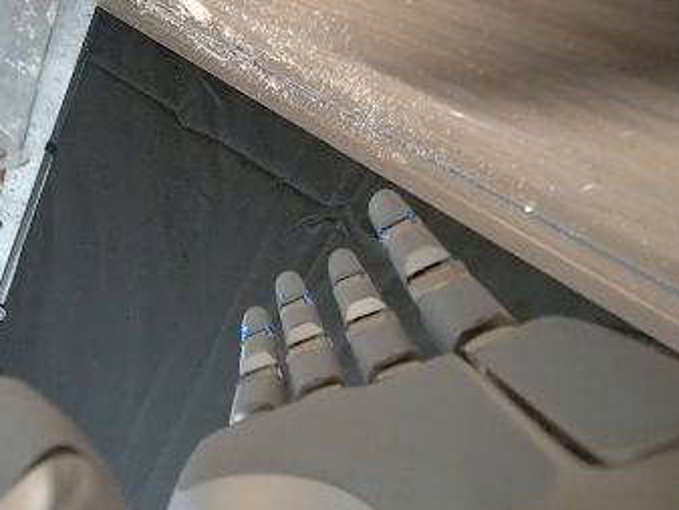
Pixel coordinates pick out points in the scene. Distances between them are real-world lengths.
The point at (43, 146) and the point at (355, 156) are 88.0 centimetres apart.
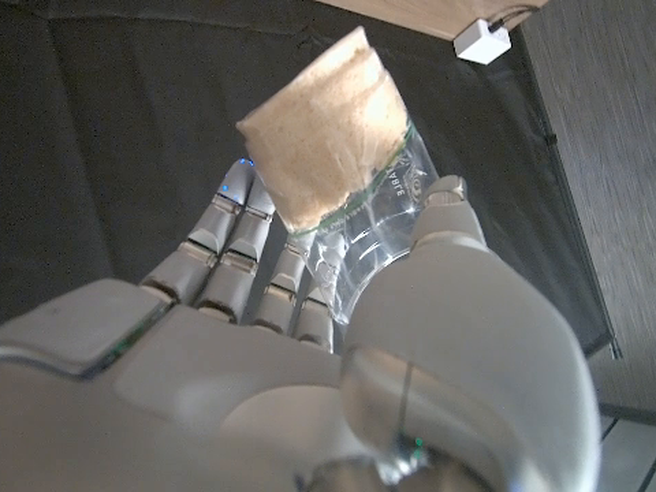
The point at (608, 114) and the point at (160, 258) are 213.9 centimetres apart.
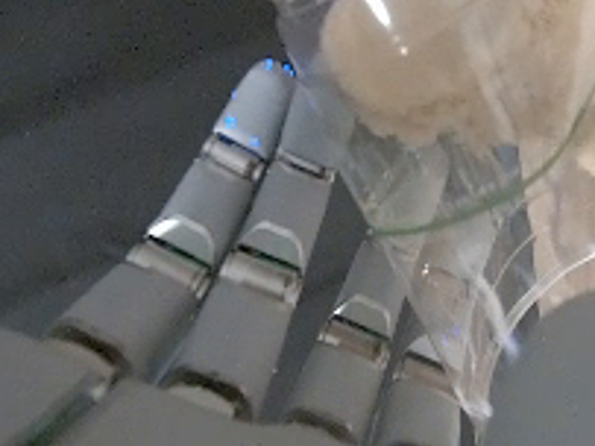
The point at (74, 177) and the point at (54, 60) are 6.5 centimetres apart.
